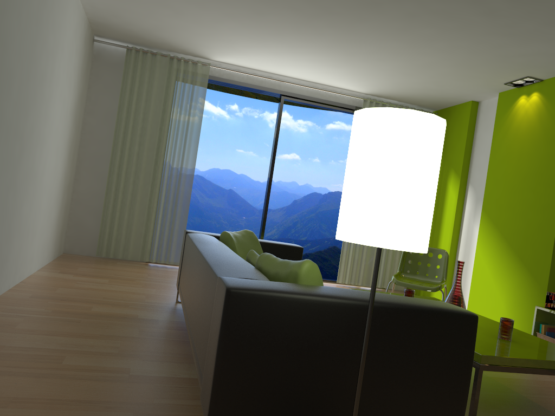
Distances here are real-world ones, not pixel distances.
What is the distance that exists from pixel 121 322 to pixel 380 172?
2472mm

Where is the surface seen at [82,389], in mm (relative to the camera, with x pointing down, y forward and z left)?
(799, 2118, 861)

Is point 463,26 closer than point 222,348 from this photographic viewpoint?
No

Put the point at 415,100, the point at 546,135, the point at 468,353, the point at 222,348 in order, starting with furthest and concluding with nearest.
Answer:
the point at 415,100
the point at 546,135
the point at 468,353
the point at 222,348

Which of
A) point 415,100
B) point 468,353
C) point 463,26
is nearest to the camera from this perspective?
point 468,353

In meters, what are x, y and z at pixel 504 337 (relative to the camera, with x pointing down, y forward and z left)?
(0.76, 2.82, -1.33)

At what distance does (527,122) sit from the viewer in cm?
512

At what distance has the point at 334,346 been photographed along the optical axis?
1717 millimetres

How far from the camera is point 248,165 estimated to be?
12.6 metres

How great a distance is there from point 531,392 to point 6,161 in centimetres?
370

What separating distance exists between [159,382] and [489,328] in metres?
2.09

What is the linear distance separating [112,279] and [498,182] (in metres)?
4.27

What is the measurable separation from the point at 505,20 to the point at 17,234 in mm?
4140

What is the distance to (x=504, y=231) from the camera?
5213 mm

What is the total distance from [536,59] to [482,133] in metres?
1.60

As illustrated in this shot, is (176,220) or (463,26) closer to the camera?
(463,26)

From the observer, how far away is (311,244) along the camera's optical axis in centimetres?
1271

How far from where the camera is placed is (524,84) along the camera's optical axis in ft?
17.1

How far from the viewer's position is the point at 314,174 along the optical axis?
41.8 ft

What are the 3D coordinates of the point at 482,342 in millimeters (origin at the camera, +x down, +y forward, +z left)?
(745, 2670, -1137)

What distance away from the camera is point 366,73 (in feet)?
18.5

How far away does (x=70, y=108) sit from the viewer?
4.95 meters

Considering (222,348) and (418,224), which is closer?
(418,224)
